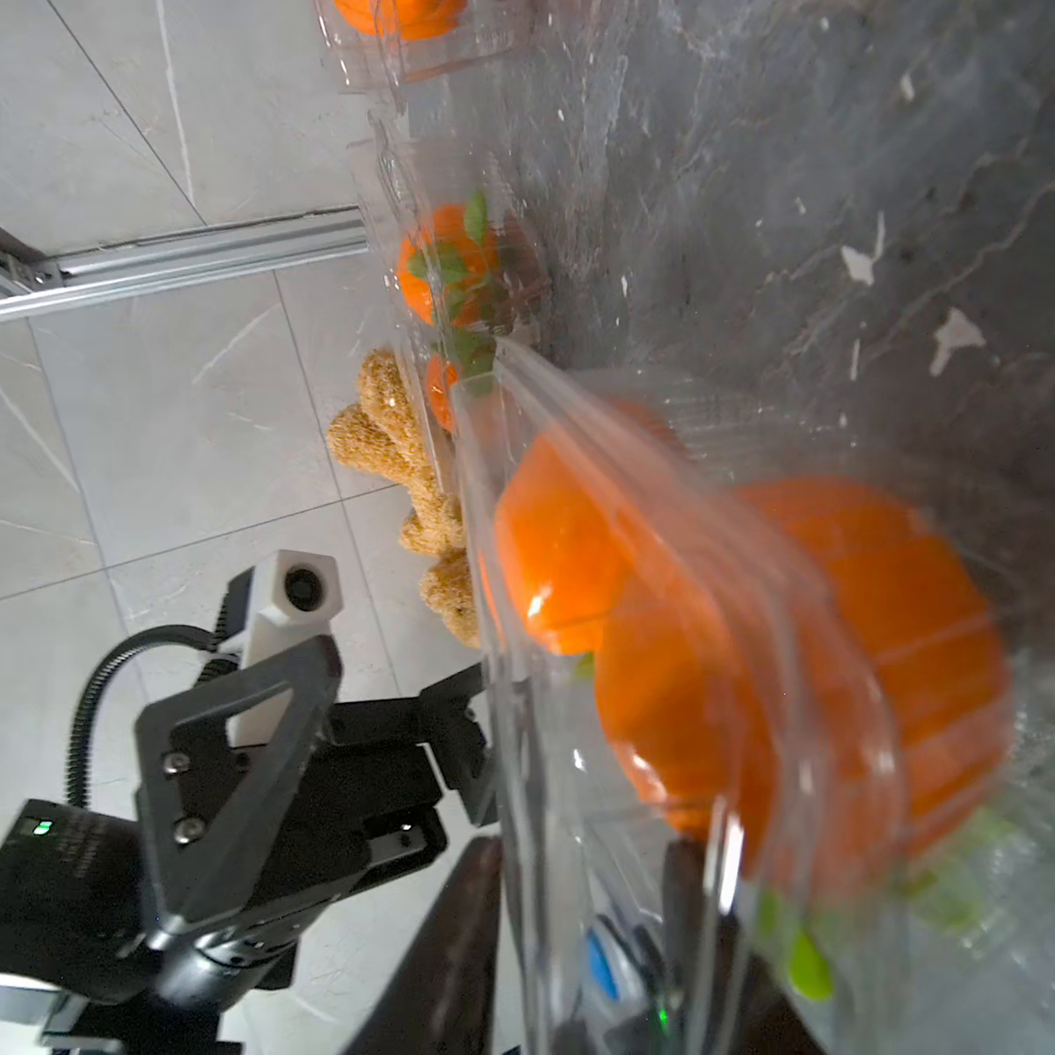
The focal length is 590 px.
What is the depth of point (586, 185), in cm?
21.7
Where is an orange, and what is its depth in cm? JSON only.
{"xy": [457, 254], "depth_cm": 30.4}
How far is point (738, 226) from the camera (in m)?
0.14
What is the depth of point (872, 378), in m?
0.12
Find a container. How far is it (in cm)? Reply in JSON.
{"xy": [657, 854], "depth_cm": 8.8}
